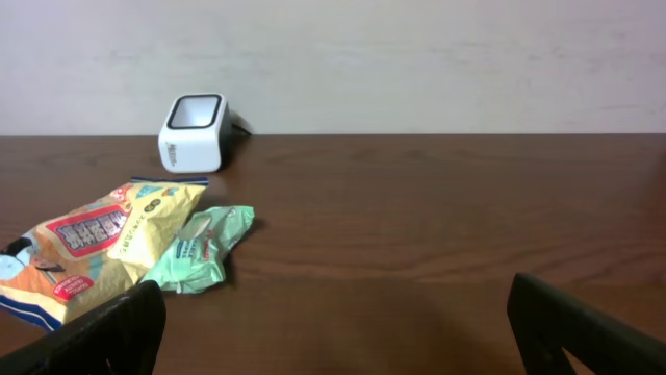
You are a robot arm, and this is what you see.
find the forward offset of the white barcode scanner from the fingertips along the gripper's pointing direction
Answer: 39 cm
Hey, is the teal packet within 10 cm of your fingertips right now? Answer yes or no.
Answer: no
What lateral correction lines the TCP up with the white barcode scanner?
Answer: 20 cm to the left
